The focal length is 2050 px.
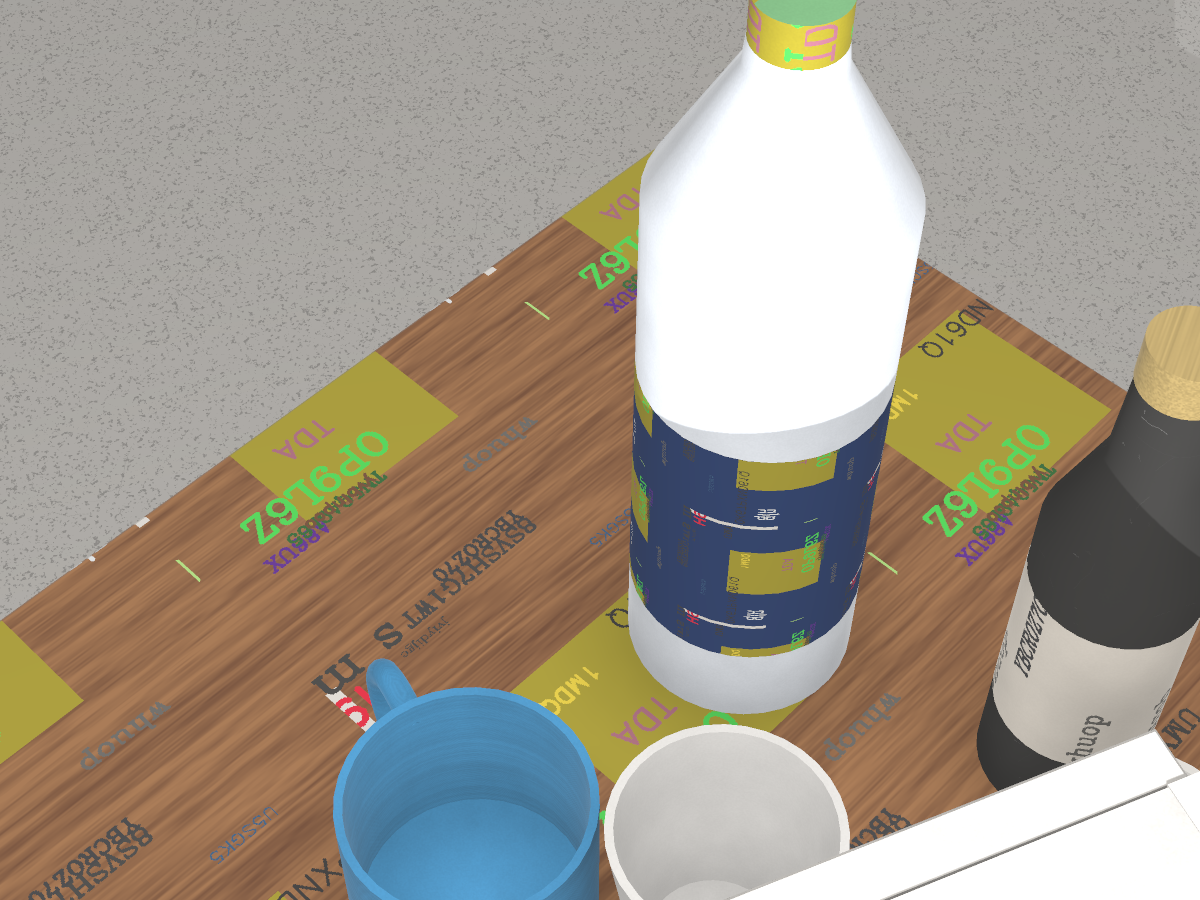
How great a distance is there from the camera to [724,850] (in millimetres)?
726

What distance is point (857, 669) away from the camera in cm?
79.9

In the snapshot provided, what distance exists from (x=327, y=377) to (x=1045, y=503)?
1.12 metres

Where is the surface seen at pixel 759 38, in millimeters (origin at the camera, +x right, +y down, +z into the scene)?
(45, -115, 573)

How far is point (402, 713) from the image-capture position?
0.70 metres

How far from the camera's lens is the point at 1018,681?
715 mm

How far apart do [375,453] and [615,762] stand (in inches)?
7.06

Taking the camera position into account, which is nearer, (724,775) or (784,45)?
(784,45)

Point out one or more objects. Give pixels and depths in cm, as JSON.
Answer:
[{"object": "mug", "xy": [465, 799], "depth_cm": 75.8}]

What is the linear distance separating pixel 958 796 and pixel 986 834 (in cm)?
30.2

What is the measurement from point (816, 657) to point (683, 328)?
0.618ft

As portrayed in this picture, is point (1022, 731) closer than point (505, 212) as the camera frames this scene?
Yes

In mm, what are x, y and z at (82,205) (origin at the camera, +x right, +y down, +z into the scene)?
(-468, -221, 1858)

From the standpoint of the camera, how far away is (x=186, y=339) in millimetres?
1757

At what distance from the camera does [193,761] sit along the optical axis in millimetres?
772

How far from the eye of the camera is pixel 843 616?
768 mm

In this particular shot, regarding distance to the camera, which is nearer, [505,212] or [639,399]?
[639,399]

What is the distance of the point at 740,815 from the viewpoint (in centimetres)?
71.0
